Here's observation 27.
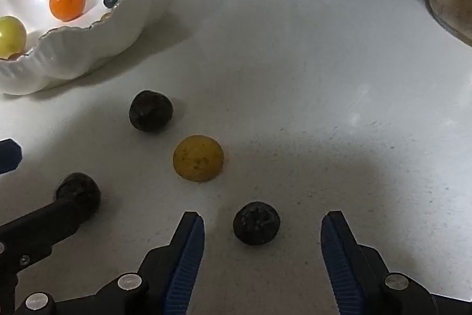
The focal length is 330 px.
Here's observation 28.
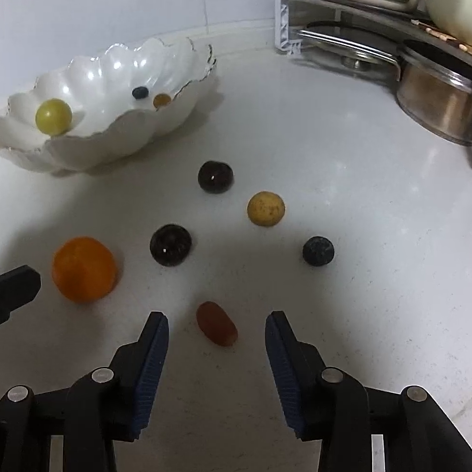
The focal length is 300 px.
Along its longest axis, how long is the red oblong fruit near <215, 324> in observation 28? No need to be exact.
I make the red oblong fruit near <215, 324> in observation 28 about 3 cm.
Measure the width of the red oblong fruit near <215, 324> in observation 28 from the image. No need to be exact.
I'd estimate 2 cm.
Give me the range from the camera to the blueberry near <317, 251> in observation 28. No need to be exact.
Maybe 19 cm.
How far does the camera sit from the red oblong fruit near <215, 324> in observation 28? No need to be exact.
16 cm or so.
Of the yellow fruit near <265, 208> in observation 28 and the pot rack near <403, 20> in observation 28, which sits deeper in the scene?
The pot rack is the farther one.
